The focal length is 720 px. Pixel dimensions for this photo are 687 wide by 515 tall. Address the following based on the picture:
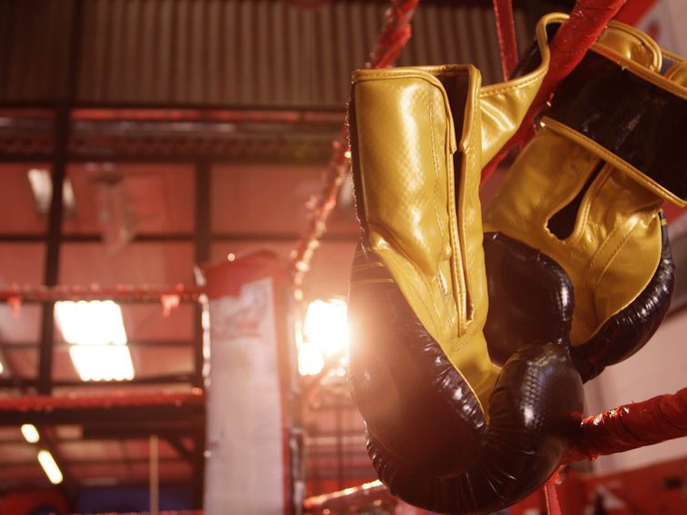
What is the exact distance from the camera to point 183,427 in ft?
15.8

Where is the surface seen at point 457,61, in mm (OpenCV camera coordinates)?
(801, -1373, 5102)

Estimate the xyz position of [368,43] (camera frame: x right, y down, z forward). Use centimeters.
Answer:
(18, -156, 530)

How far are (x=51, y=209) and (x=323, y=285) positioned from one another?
6.56 ft

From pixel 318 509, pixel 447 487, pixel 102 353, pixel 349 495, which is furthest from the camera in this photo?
pixel 102 353

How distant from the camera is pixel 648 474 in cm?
470

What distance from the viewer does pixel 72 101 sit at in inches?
188

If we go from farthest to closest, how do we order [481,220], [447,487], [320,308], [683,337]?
[683,337] → [320,308] → [481,220] → [447,487]

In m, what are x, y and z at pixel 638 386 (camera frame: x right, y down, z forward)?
(2.04, 0.89, 5.07)

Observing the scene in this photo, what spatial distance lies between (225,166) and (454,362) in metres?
4.53

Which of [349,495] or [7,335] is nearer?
[349,495]

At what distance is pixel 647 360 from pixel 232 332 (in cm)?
395

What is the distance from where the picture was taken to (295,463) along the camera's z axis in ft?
6.04

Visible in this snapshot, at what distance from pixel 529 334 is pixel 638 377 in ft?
15.5

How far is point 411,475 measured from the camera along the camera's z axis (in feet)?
2.31

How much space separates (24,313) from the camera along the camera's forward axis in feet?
18.7

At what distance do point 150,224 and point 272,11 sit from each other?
1.80 m

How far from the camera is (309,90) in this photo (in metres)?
5.06

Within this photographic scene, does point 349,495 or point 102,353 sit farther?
point 102,353

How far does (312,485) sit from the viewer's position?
6.14 meters

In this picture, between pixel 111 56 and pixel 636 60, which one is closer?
pixel 636 60

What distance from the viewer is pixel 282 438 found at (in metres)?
1.83

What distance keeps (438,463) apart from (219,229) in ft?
15.1
